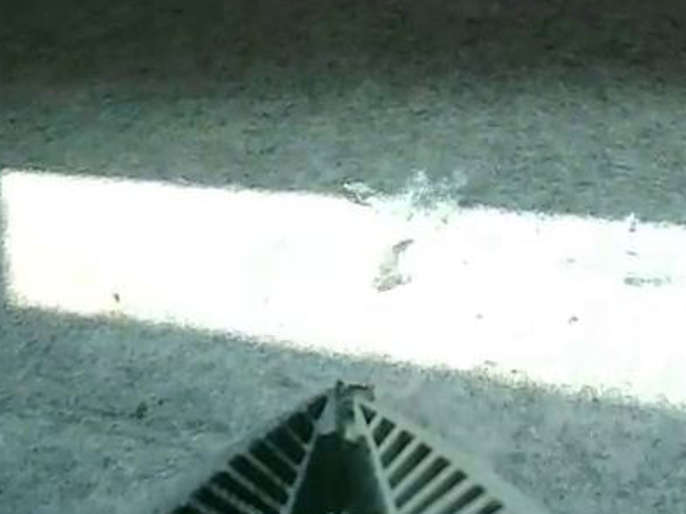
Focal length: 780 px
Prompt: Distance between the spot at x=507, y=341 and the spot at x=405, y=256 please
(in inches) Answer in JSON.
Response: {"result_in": 2.1}

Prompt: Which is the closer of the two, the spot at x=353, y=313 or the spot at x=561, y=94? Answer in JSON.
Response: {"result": "spot at x=353, y=313"}

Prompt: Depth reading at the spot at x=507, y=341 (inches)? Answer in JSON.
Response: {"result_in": 10.0}

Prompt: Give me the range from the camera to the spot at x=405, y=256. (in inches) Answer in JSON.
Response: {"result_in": 11.3}

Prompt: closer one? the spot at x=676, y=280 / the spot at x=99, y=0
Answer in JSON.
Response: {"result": "spot at x=676, y=280"}

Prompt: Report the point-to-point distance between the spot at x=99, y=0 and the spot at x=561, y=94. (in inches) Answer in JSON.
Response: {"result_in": 10.4}

